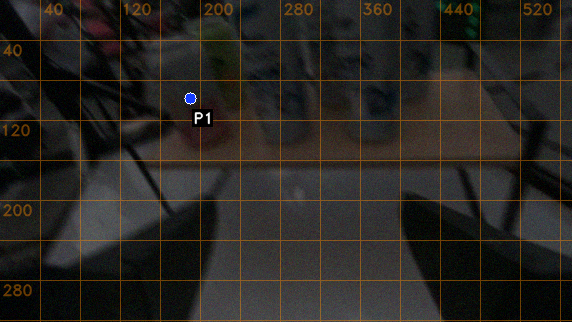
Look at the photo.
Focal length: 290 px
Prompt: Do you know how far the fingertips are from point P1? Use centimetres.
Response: 24.9 cm

